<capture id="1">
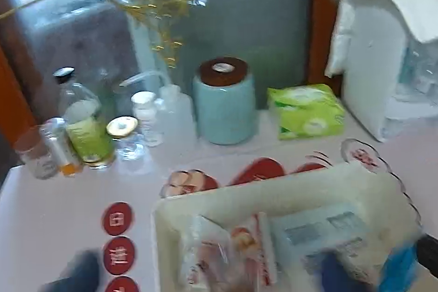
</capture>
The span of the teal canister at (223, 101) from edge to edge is 10.6cm.
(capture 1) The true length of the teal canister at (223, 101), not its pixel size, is 15.7cm.
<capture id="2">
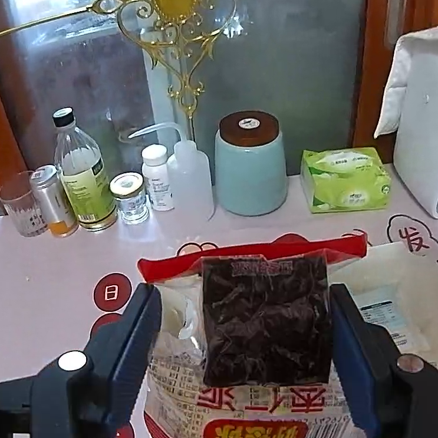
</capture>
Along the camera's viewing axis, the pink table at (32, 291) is 45.4cm out.
